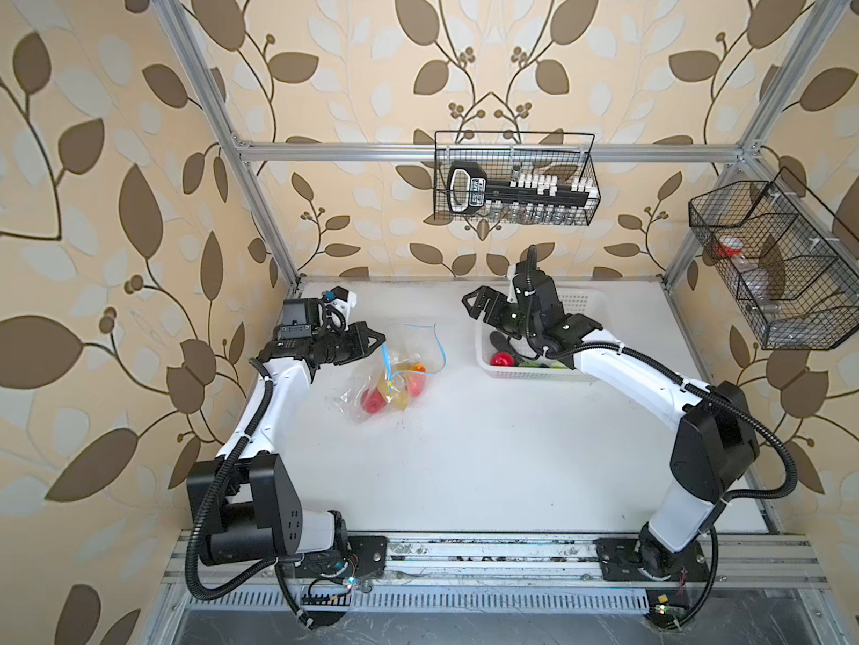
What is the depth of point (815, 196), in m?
0.726
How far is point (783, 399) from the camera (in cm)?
84.2
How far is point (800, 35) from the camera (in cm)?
76.4
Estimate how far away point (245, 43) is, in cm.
78.6
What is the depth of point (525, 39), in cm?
77.1
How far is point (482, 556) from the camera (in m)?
0.760
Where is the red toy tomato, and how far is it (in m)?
(502, 359), 0.966 m
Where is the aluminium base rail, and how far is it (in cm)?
(771, 572), 74.2 cm
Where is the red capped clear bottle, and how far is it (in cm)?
(729, 246), 82.1 cm
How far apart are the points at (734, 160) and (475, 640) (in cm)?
113.9
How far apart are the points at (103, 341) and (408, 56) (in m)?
0.743
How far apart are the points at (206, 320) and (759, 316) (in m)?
1.067
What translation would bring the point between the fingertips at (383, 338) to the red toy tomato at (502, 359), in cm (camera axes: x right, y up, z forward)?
26.7, -5.7, 12.9
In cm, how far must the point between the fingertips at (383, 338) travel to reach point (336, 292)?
14.0
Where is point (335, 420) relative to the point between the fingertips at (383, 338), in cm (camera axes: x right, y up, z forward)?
-12.6, -19.3, 7.6
